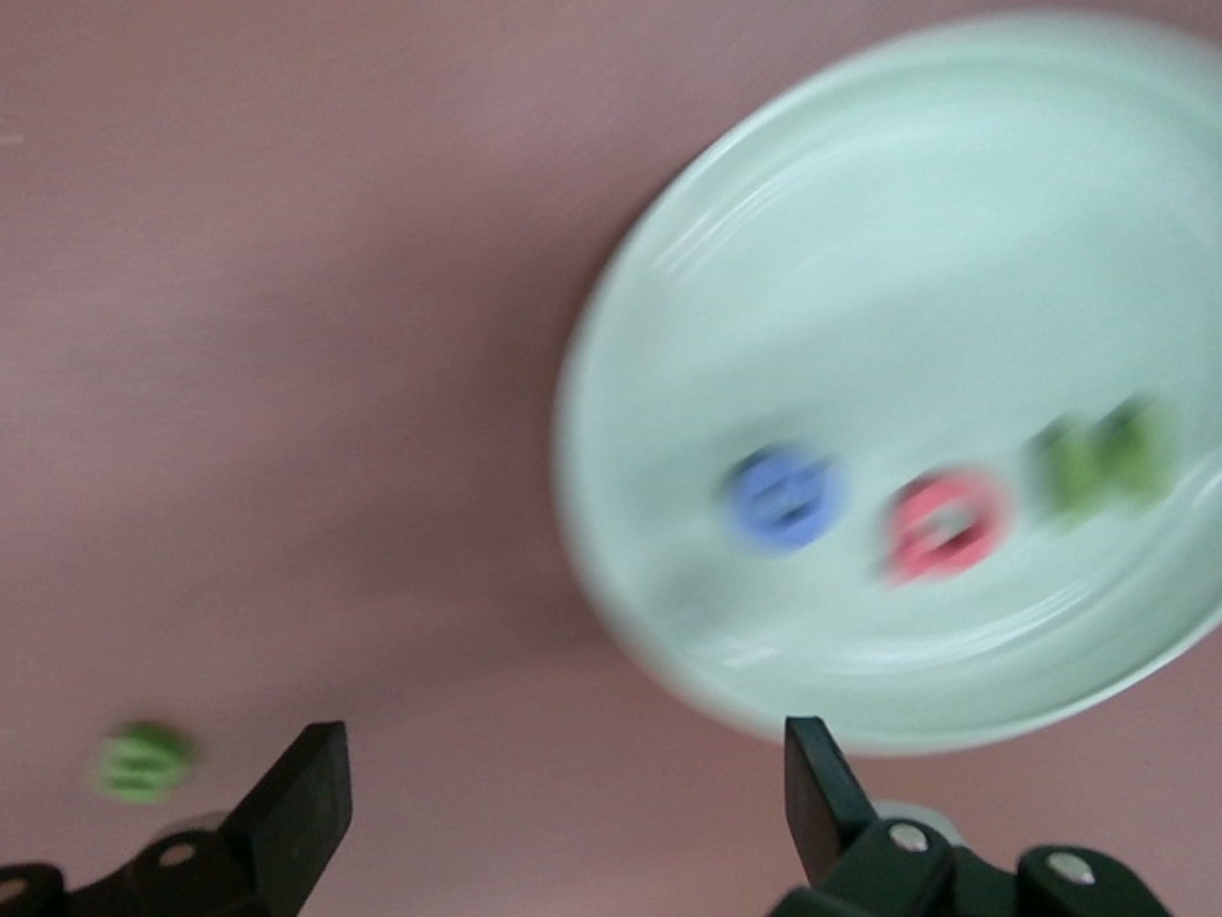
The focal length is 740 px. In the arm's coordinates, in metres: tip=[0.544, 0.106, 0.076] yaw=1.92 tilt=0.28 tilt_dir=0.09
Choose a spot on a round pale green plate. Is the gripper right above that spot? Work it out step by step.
Round pale green plate: pixel (650, 629)
Where the gripper would land: (596, 552)
Error right in the image ≈ 0.018 m
Error up in the image ≈ -0.010 m
Image right, in the arm's axes = (cos(yaw), sin(yaw)) = (cos(1.92), sin(1.92)) = (-0.342, 0.940)
Image up, in the arm's axes = (-sin(yaw), cos(yaw)) = (-0.940, -0.342)
Move = error right × image right + error up × image up = 0.018 × (-0.342, 0.940) + (-0.010) × (-0.940, -0.342) = (0.003, 0.020) m
Goal = tip + move = (0.544, 0.106) + (0.003, 0.020) = (0.547, 0.126) m
Distance to move = √(0.003² + 0.020²) = 0.02022 m
Lined up (within 0.02 m)? 0.02022 ≥ 0.02, so no
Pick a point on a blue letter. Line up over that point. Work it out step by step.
Blue letter: pixel (783, 497)
Where the gripper would land: (596, 552)
Error right in the image ≈ 0.057 m
Error up in the image ≈ 0.024 m
Image right, in the arm's axes = (cos(yaw), sin(yaw)) = (cos(1.92), sin(1.92)) = (-0.342, 0.940)
Image up, in the arm's axes = (-sin(yaw), cos(yaw)) = (-0.940, -0.342)
Move = error right × image right + error up × image up = 0.057 × (-0.342, 0.940) + 0.024 × (-0.940, -0.342) = (-0.042, 0.045) m
Goal = tip + move = (0.544, 0.106) + (-0.042, 0.045) = (0.502, 0.151) m
Distance to move = √((-0.042)² + 0.045²) = 0.062 m
Lined up before the move (within 0.02 m)? 0.062 ≥ 0.02, so no
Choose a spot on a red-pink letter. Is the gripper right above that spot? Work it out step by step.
Red-pink letter: pixel (944, 526)
Where the gripper would land: (596, 552)
Error right in the image ≈ 0.106 m
Error up in the image ≈ 0.014 m
Image right, in the arm's axes = (cos(yaw), sin(yaw)) = (cos(1.92), sin(1.92)) = (-0.342, 0.940)
Image up, in the arm's axes = (-sin(yaw), cos(yaw)) = (-0.940, -0.342)
Move = error right × image right + error up × image up = 0.106 × (-0.342, 0.940) + 0.014 × (-0.940, -0.342) = (-0.049, 0.095) m
Goal = tip + move = (0.544, 0.106) + (-0.049, 0.095) = (0.495, 0.201) m
Distance to move = √((-0.049)² + 0.095²) = 0.107 m
Lined up (within 0.02 m)? 0.107 ≥ 0.02, so no
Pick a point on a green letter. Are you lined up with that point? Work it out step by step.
Green letter: pixel (1104, 459)
Where the gripper would land: (596, 552)
Error right in the image ≈ 0.149 m
Error up in the image ≈ 0.035 m
Image right, in the arm's axes = (cos(yaw), sin(yaw)) = (cos(1.92), sin(1.92)) = (-0.342, 0.940)
Image up, in the arm's axes = (-sin(yaw), cos(yaw)) = (-0.940, -0.342)
Move = error right × image right + error up × image up = 0.149 × (-0.342, 0.940) + 0.035 × (-0.940, -0.342) = (-0.084, 0.128) m
Goal = tip + move = (0.544, 0.106) + (-0.084, 0.128) = (0.460, 0.234) m
Distance to move = √((-0.084)² + 0.128²) = 0.153 m
Lined up (within 0.02 m)? 0.153 ≥ 0.02, so no
